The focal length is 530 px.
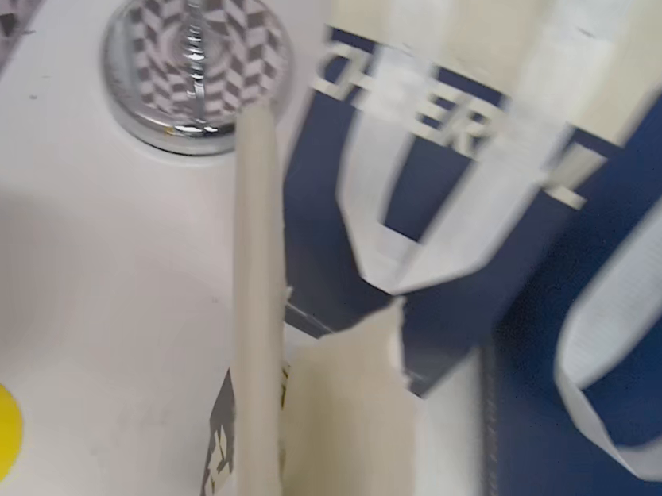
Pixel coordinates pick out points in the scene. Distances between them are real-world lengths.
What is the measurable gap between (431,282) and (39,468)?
253 millimetres

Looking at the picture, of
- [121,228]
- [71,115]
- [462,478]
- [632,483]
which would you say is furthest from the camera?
[71,115]

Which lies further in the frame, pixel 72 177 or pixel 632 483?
pixel 72 177

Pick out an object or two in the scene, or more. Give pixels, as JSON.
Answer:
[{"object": "cream receipt", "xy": [341, 464]}]

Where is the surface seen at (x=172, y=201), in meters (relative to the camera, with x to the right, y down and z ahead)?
(-0.118, -0.031, 0.396)

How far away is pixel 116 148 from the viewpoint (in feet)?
1.34

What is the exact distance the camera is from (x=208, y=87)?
42.4 cm

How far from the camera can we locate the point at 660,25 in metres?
0.20

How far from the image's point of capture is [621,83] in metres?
0.21

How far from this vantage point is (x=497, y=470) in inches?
12.76

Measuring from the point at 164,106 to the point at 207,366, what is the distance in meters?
0.19

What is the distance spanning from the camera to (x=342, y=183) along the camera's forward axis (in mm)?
249

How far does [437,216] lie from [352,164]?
4.1 cm

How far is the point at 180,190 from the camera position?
0.40 m

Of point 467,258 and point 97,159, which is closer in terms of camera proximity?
point 467,258

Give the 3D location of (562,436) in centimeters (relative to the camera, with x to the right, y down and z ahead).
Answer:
(11.1, 8.9, 27.8)

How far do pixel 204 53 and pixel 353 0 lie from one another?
9.23 inches

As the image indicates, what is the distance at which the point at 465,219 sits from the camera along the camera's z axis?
238 mm
